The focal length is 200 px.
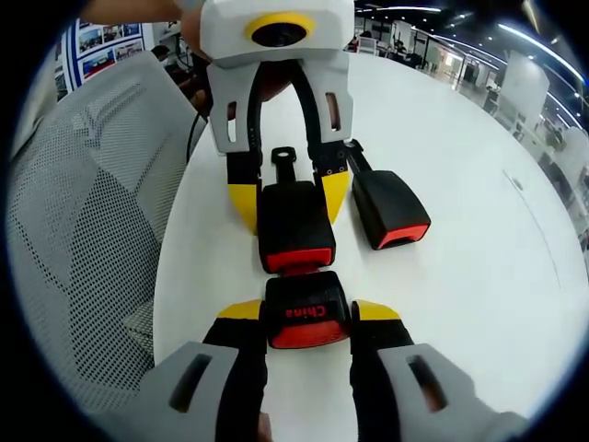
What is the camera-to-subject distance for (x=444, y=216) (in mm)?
170

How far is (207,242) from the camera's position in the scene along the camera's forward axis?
152 millimetres

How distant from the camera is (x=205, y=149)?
0.790 ft

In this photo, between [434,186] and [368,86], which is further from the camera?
[368,86]

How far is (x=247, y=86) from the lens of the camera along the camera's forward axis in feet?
0.312

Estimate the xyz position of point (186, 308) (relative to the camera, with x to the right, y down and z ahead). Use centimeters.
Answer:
(-8.4, 6.5, 11.7)

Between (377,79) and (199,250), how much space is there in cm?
65.4

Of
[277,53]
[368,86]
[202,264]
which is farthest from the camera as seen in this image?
[368,86]

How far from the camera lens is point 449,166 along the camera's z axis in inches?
9.01

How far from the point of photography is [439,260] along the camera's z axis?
0.140 metres

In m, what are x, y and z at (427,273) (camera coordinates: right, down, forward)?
(0.106, 0.044, 0.133)

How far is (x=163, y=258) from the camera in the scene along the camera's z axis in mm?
142

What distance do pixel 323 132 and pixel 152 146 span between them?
8.74 inches

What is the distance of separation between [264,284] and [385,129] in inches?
11.37

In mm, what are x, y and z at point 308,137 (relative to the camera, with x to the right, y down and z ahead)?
(6, -58, 128)

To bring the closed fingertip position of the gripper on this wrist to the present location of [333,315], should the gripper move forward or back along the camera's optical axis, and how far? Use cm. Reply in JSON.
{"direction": "back", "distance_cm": 2.5}

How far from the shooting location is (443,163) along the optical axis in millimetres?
230

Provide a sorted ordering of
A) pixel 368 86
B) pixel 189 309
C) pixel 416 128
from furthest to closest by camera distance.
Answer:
pixel 368 86, pixel 416 128, pixel 189 309

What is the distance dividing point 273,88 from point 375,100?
0.335m

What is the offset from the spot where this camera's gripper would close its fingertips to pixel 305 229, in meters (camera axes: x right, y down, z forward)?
(0.000, -0.056, 0.003)

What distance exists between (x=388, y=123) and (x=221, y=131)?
11.47 inches

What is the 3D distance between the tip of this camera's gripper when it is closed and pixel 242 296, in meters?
0.045

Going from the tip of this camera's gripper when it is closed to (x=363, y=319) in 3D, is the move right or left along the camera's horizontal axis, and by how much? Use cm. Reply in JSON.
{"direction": "right", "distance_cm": 2.7}

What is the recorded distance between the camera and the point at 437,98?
0.426m

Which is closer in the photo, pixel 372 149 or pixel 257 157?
pixel 257 157

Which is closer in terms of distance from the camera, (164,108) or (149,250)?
(149,250)

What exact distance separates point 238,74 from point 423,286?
0.654 feet
